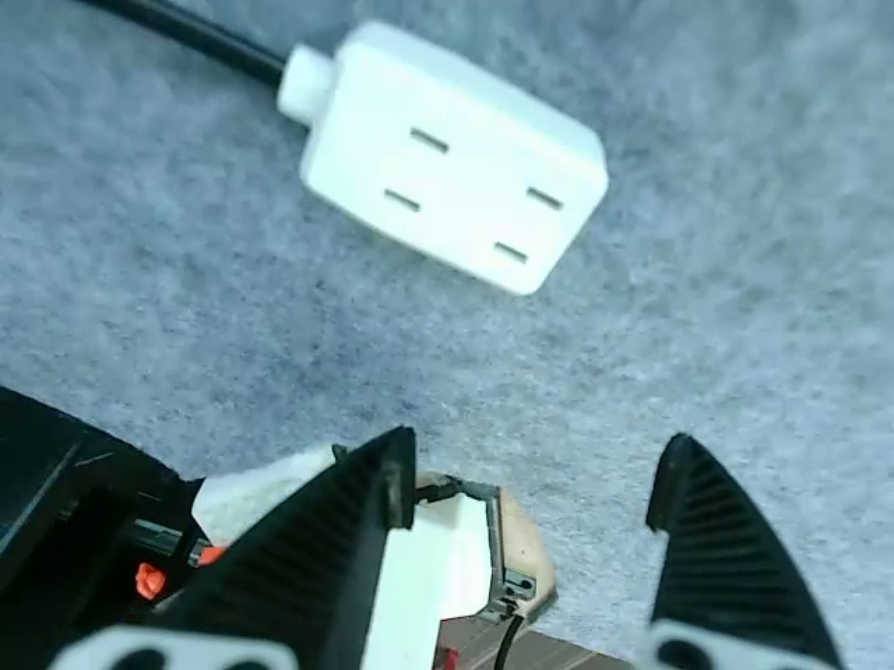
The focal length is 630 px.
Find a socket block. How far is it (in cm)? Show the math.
Position in the image: (454, 175)
Edges: (284, 70), (579, 232)
Span in pixels = sqrt((579 - 284)**2 + (232 - 70)**2) = 337 px
Actual span ~ 5.5 cm
Distance = focal length * actual span / span in pixels = 630 * 5.5 / 337 = 10.3 cm
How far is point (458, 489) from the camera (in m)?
0.194
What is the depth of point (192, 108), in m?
0.119
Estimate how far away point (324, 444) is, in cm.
19.0
